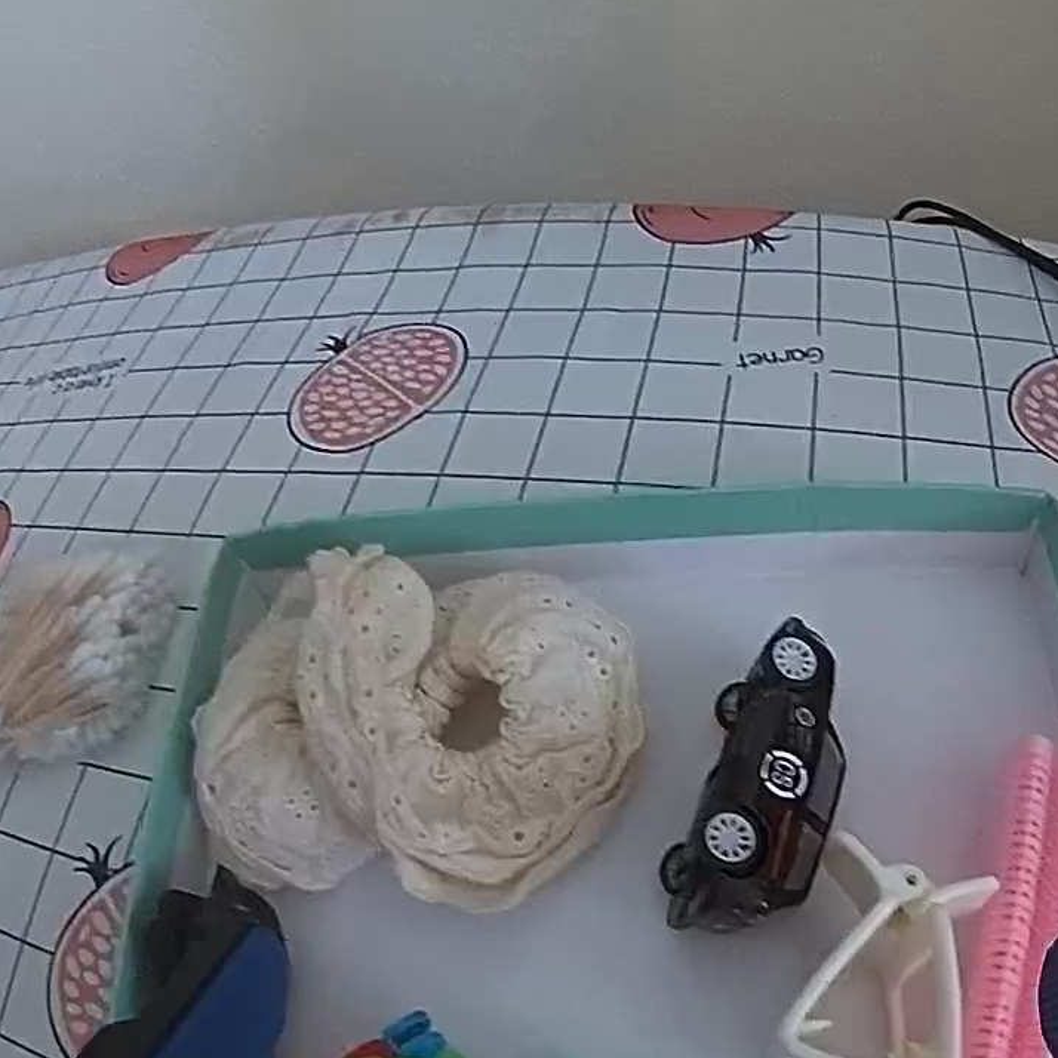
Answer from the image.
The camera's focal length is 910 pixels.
Q: In which direction, left or right, would the black toy car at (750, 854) need to slide to be horizontally centred in this wrist-camera image?
A: left
Q: Estimate the width of the black toy car: is it below 61 millimeters? Answer yes or no.
A: yes
